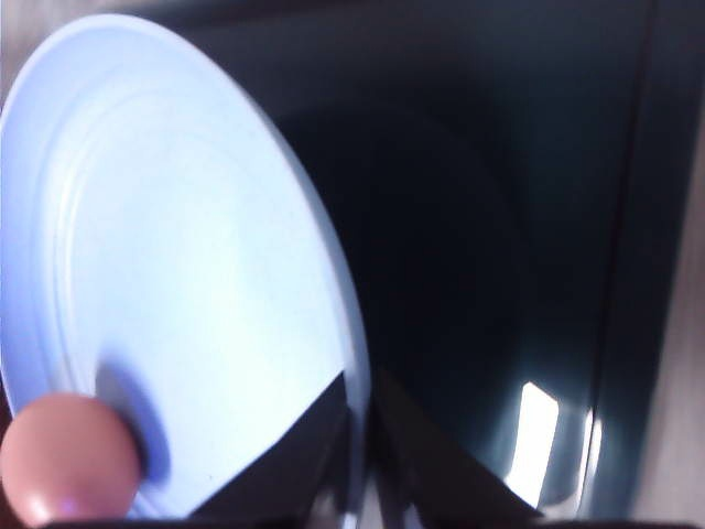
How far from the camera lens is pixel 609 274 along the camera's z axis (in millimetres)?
123

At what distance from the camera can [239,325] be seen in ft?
0.509

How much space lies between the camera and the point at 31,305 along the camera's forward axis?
8.49 inches

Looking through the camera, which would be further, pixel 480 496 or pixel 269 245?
pixel 269 245

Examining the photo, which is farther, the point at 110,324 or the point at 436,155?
the point at 110,324

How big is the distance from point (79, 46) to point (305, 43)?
7.0 centimetres

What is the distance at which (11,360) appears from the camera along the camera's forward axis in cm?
21.2

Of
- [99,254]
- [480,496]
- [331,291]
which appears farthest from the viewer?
[99,254]

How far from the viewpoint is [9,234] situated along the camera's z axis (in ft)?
0.675

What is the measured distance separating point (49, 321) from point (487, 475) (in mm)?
211

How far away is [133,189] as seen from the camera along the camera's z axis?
17.7cm

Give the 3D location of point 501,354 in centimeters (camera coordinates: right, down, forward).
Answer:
(3.9, 2.6, 14.0)

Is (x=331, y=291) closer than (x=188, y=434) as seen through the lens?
Yes

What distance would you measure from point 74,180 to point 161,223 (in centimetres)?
5.1

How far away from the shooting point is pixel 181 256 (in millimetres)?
169

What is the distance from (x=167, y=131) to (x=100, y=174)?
0.154 ft

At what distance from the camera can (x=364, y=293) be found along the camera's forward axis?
6.53 inches

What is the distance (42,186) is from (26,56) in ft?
0.490

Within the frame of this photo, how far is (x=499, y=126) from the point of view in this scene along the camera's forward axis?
0.446 feet

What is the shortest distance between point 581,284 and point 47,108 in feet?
0.603

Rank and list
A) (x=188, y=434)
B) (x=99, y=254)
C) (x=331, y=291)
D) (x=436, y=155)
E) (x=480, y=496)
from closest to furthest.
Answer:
(x=480, y=496)
(x=331, y=291)
(x=436, y=155)
(x=188, y=434)
(x=99, y=254)

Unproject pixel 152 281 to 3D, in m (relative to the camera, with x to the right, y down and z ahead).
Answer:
(-0.076, 0.007, 0.181)

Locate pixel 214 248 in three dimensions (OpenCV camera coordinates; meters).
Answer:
(-0.047, -0.005, 0.157)
